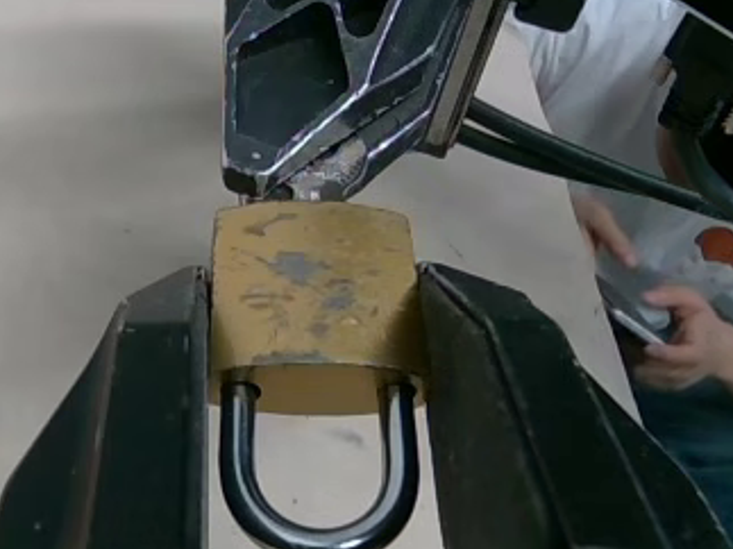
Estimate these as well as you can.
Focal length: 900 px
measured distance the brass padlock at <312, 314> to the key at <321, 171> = 2.2 centimeters
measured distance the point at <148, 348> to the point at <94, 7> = 26.9 centimeters
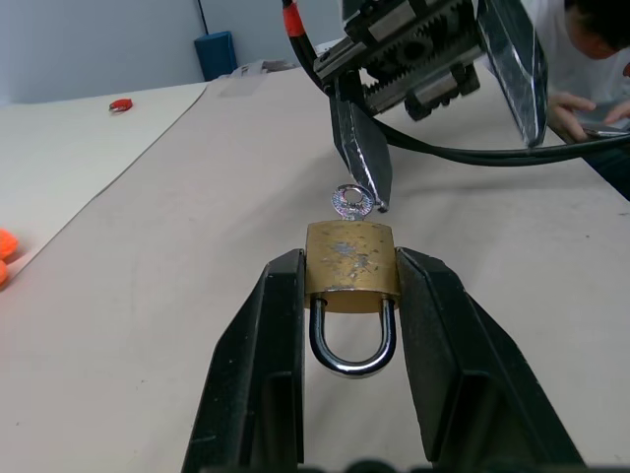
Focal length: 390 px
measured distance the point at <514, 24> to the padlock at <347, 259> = 9.2 centimeters
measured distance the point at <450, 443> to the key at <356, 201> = 7.6 centimeters
